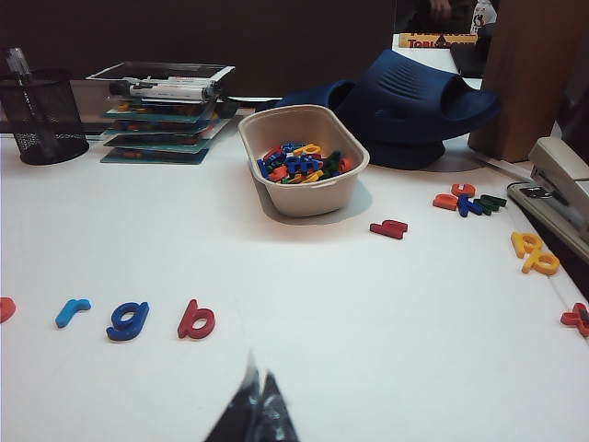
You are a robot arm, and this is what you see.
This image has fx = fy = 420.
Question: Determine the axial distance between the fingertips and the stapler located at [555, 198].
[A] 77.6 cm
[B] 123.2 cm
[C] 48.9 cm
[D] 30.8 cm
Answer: D

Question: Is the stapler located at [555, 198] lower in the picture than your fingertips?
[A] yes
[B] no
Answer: B

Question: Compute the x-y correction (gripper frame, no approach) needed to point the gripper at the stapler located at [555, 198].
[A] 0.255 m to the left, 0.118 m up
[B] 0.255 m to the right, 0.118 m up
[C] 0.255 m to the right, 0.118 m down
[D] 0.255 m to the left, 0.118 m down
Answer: C

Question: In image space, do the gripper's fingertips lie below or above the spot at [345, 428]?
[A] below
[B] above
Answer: B

